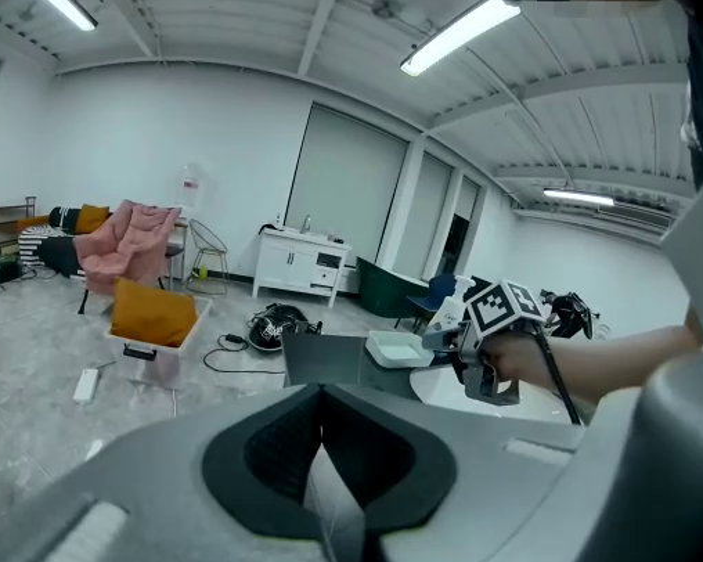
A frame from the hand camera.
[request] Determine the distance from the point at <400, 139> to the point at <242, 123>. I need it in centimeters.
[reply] 233.8 cm.
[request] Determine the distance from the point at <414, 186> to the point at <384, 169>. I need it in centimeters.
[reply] 55.2 cm.
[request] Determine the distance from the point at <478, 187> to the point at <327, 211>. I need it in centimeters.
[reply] 328.8 cm.
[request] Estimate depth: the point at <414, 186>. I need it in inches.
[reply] 124.2 in.
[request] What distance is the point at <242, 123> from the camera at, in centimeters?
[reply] 198.0 cm.
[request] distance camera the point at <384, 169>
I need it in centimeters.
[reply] 302.7 cm.
